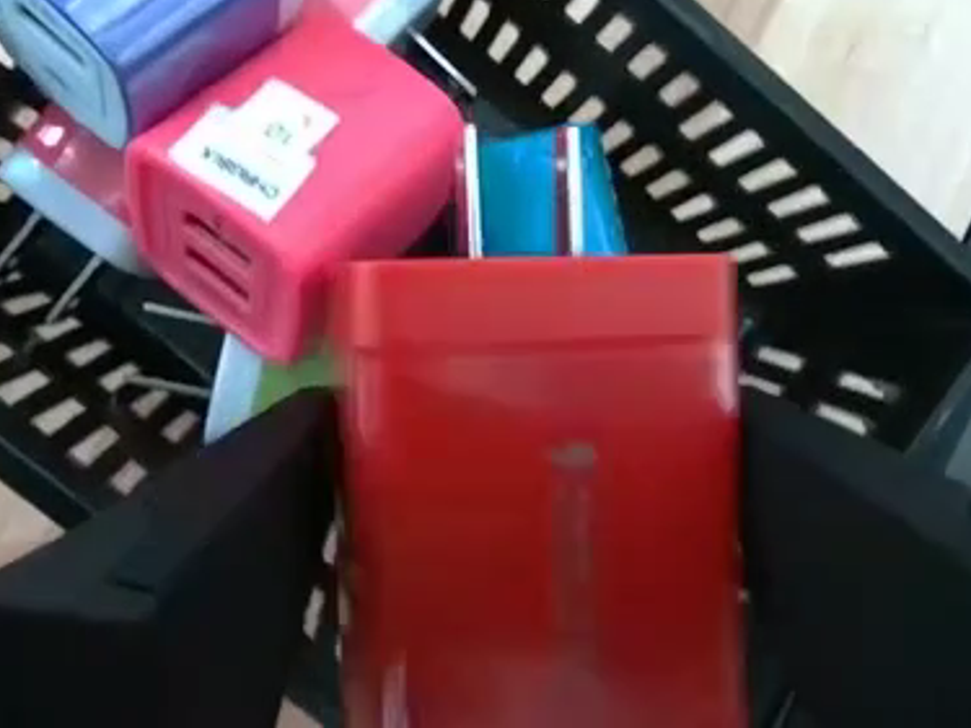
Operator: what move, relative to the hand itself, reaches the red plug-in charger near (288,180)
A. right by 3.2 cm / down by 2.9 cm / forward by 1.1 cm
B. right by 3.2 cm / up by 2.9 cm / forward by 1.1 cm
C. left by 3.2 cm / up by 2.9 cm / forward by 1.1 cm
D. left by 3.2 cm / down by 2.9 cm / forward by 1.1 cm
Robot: C
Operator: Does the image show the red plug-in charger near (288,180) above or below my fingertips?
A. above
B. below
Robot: A
